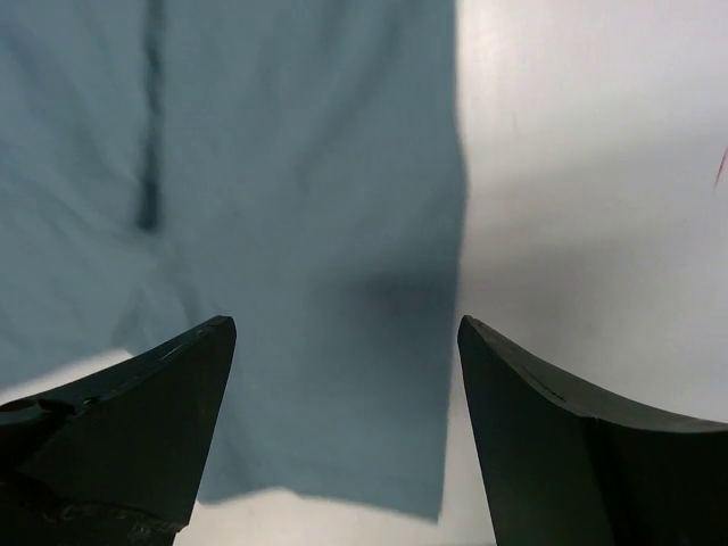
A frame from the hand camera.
Operator: Say which is nearer to the lens: point (573, 451) or the slate-blue t-shirt at (286, 228). Answer in a sentence.
Robot: Comparing how far point (573, 451) and the slate-blue t-shirt at (286, 228) are from the camera, the nearer is point (573, 451).
Operator: Are the camera and point (617, 272) less than 4.3 inches apart?
Robot: no
Operator: How far is point (137, 379) from where the picture was taken (inches)? Tell me briefly.
Robot: Point (137, 379) lies at roughly 3.6 inches from the camera.
Operator: How much distance separates the camera from point (563, 444) (inches)? Tell me briefly.
Robot: The distance from the camera to point (563, 444) is 2.9 inches.
Operator: Check whether point (328, 354) lies at a greater depth than point (448, 187).
Robot: yes
Operator: Depth reading at point (482, 72) (inches)? Tell me briefly.
Robot: The distance between the lens and point (482, 72) is 7.2 inches.
Operator: What's the length of the vector from the slate-blue t-shirt at (286, 228) to point (617, 272) (inches)? Answer in a sentence.
Robot: Point (617, 272) lies at a distance from the slate-blue t-shirt at (286, 228) of about 6.2 inches.
Operator: Estimate the distance that separates point (137, 379) and point (482, 72). Measure in inches. Tell me briefly.
Robot: Point (137, 379) and point (482, 72) sit about 6.7 inches from each other.
